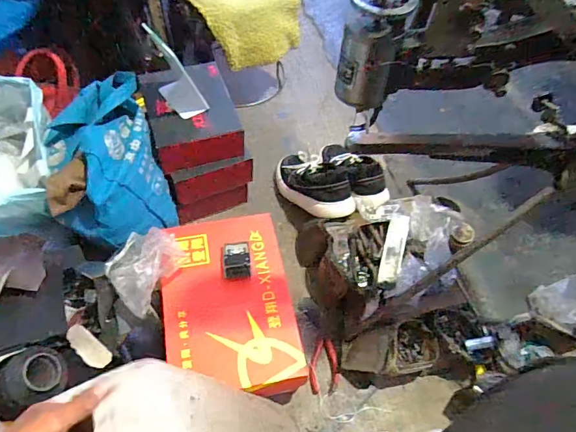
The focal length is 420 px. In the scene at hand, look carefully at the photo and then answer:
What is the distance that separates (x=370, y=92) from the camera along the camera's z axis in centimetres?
43.3

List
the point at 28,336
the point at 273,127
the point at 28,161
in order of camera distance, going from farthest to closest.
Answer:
the point at 273,127 → the point at 28,161 → the point at 28,336

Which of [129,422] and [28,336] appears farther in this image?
[28,336]

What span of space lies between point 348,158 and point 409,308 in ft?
1.10

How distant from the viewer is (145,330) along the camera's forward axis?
2.180ft

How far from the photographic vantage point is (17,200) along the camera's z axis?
638mm

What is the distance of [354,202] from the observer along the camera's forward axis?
85.7 cm

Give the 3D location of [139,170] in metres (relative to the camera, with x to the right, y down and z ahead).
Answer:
(-0.252, -0.078, 0.708)

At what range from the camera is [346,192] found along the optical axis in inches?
34.08

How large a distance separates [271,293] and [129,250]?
25.7cm

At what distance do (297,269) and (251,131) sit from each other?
38.3 centimetres

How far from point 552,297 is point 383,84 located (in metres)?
0.62

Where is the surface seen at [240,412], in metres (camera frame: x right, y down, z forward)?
(-0.059, 0.242, 0.520)

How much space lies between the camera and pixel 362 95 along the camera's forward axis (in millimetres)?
435

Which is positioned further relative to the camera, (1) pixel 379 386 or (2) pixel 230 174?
(2) pixel 230 174

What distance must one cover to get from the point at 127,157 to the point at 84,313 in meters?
0.26

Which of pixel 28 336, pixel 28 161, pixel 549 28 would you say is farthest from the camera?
pixel 28 161

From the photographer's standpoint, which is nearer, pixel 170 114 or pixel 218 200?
pixel 170 114

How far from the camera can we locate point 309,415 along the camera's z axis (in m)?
0.72

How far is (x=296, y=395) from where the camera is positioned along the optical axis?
29.25 inches

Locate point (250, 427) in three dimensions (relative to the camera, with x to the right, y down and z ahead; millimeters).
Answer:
(-46, 260, 522)

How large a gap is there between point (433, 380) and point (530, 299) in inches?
10.31

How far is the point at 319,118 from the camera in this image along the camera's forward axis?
41.20 inches
